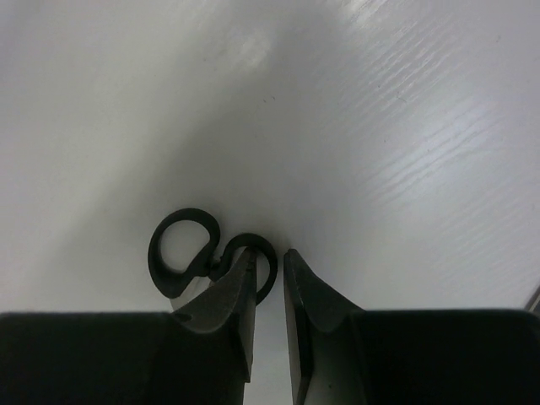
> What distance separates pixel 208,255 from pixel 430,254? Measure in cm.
My estimate is 9.7 cm.
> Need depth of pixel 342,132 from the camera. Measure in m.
About 0.122 m.
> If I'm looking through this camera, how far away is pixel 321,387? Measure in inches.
The depth is 2.3 in.
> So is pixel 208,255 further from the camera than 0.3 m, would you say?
no
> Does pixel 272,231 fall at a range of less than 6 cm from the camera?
no
